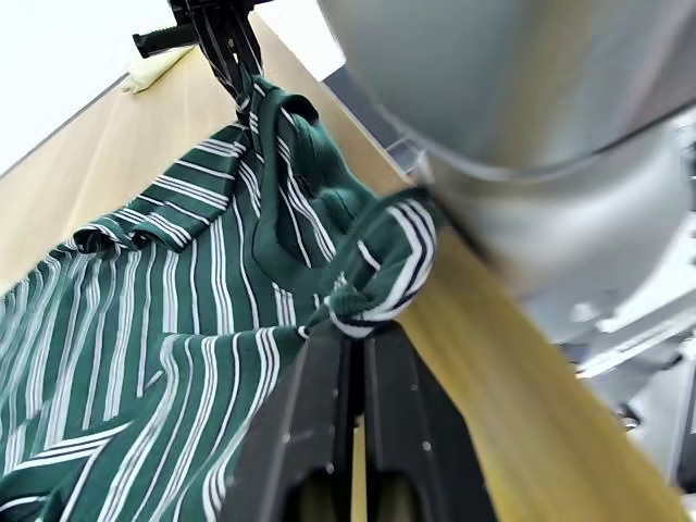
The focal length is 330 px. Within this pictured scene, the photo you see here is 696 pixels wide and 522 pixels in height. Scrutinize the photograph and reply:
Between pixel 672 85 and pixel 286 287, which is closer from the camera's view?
pixel 672 85

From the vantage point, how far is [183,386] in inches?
6.29

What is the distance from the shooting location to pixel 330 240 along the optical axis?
0.517 ft

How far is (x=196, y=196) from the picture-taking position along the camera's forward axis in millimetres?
257

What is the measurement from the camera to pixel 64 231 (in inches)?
14.60

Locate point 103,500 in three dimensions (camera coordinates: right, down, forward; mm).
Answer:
(-113, 99, 148)

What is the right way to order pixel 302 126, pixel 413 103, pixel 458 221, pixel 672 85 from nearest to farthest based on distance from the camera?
pixel 672 85
pixel 413 103
pixel 458 221
pixel 302 126

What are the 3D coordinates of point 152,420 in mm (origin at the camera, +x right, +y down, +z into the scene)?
(-97, 67, 160)

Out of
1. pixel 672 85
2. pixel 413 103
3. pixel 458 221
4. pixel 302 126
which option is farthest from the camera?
pixel 302 126

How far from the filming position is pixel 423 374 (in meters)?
0.066

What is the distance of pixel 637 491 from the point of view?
8.6cm

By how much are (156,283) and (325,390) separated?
220mm

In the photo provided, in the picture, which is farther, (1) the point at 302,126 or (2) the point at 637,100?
(1) the point at 302,126

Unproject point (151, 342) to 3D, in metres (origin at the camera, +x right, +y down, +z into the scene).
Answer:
(-0.127, 0.037, 0.208)

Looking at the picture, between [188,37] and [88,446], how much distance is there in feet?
0.891

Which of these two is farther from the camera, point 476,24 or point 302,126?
point 302,126

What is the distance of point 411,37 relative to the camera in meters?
0.074

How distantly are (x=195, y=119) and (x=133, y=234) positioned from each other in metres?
0.189

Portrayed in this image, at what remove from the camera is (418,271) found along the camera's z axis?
0.086 meters

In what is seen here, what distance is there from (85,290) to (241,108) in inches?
7.80

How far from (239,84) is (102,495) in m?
0.258

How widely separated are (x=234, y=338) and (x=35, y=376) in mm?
199

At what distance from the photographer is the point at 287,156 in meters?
0.206
